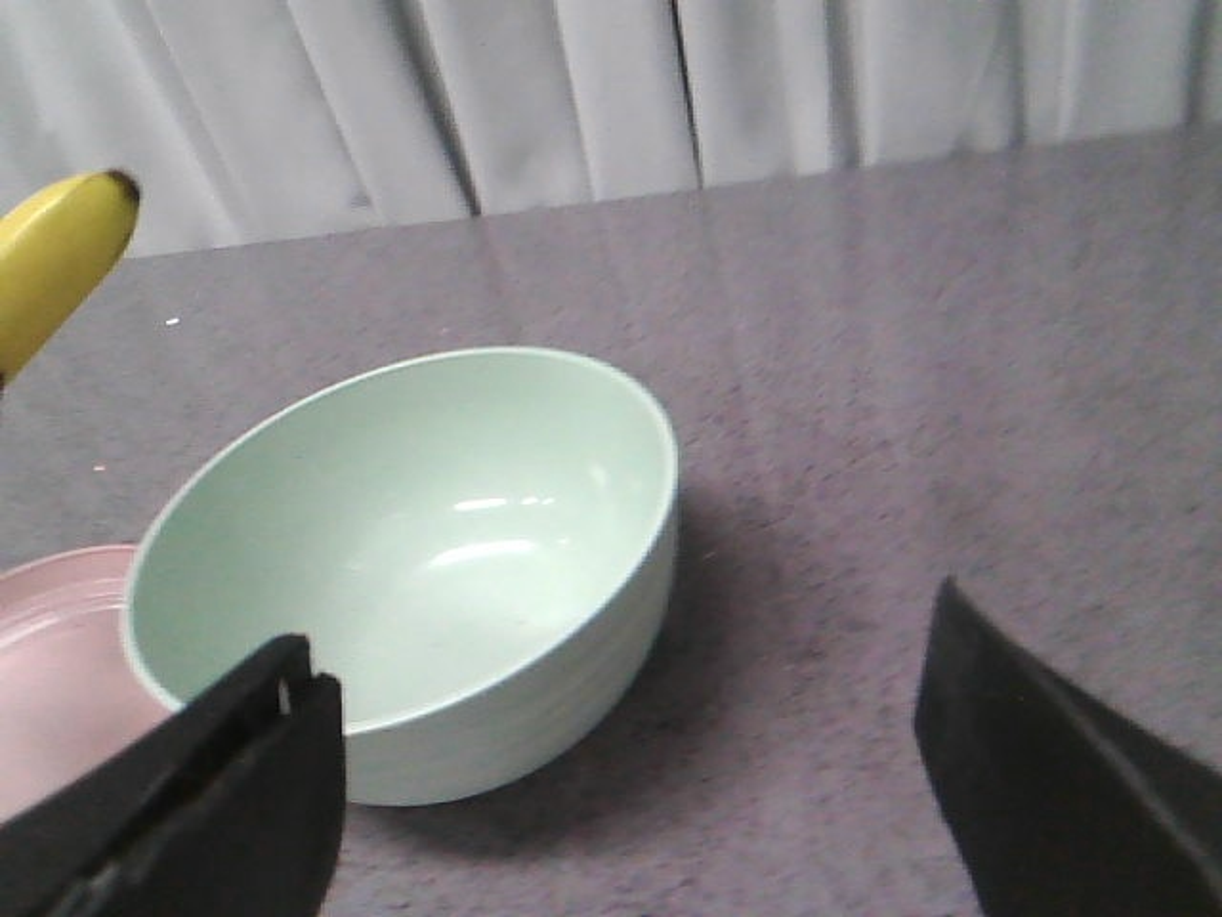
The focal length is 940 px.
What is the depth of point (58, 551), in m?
0.54
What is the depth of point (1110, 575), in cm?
36.9
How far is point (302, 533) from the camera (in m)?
0.40
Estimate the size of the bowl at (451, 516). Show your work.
Physical size ≈ 19.3 cm
Edge pixels: (132, 575), (671, 575)
Size in the image = 671 - 132 = 539 px
